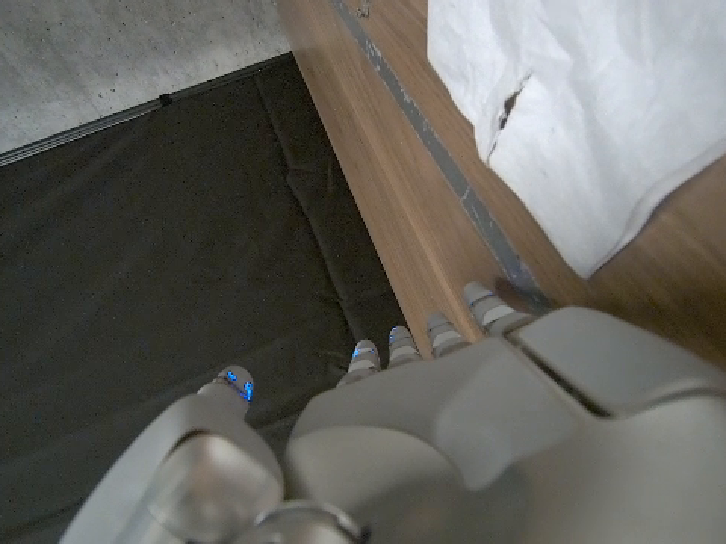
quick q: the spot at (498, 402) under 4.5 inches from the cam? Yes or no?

Yes

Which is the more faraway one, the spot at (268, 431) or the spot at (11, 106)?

The spot at (11, 106)

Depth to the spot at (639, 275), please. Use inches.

Approximately 4.7 inches

